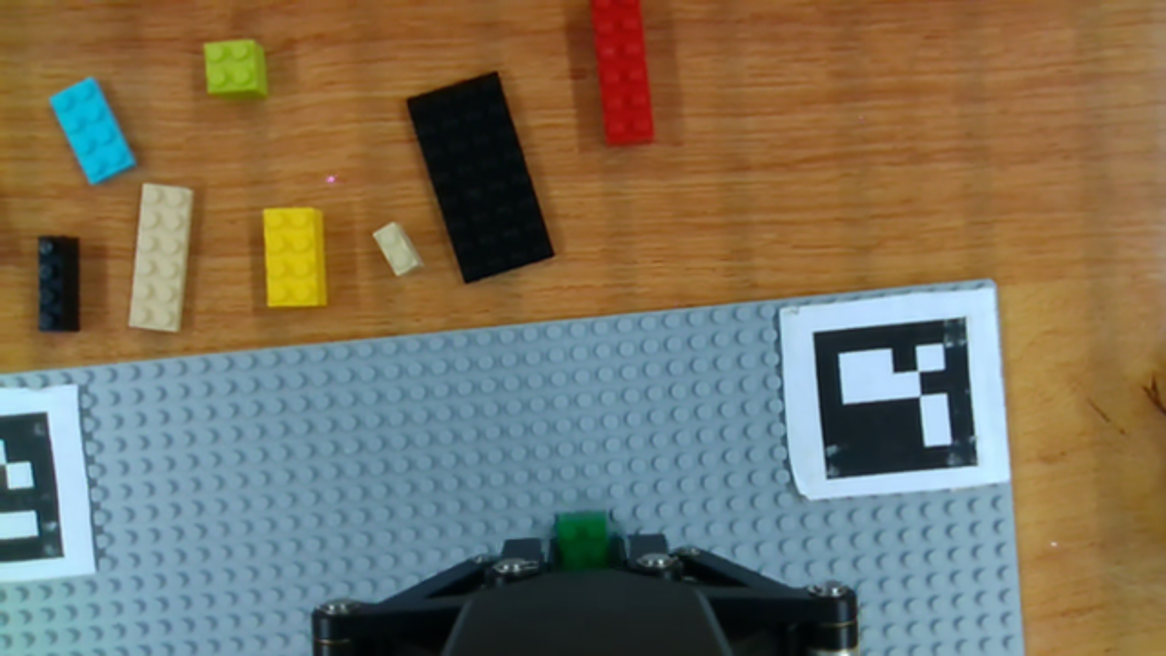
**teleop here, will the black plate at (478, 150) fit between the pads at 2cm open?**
no

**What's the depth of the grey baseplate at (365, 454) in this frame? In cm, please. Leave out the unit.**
28.0

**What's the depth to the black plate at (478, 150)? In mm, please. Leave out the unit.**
274

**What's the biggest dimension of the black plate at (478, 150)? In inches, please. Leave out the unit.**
2.5

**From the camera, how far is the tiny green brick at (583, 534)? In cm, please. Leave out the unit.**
26.7

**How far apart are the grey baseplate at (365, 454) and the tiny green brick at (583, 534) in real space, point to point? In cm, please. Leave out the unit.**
7.9

